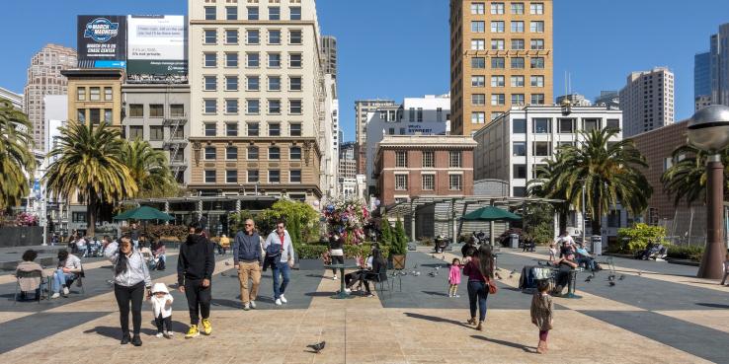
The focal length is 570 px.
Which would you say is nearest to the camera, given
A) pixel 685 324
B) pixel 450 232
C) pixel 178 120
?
pixel 685 324

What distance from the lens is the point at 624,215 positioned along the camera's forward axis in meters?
76.9

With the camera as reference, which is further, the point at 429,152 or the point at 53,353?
the point at 429,152

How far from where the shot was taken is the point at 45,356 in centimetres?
877

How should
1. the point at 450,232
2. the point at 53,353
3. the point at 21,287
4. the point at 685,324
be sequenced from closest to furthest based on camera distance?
the point at 53,353, the point at 685,324, the point at 21,287, the point at 450,232

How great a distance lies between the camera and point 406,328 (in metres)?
11.0

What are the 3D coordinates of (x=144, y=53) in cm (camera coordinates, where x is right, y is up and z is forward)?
(-2915, 1703, 7544)

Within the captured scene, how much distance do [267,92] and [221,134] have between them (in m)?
7.68

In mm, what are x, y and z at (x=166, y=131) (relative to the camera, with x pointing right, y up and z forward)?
(-24373, 6200, 70000)

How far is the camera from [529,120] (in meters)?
72.6

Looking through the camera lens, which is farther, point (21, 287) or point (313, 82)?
point (313, 82)

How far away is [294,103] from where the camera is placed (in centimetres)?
7125

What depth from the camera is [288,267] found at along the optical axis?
1448cm

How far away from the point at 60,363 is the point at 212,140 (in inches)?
2487

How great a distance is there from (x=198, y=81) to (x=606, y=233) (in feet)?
173

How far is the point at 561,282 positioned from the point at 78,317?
12.4 meters

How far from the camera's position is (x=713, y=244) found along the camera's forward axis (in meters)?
22.2

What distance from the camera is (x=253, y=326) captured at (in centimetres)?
1124

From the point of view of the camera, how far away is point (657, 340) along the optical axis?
403 inches

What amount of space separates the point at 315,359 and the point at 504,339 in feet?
11.7

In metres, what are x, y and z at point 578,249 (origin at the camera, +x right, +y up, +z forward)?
(7.27, -2.28, 19.33)

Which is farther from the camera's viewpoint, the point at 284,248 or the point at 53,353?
the point at 284,248

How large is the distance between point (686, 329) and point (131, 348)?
10372 mm
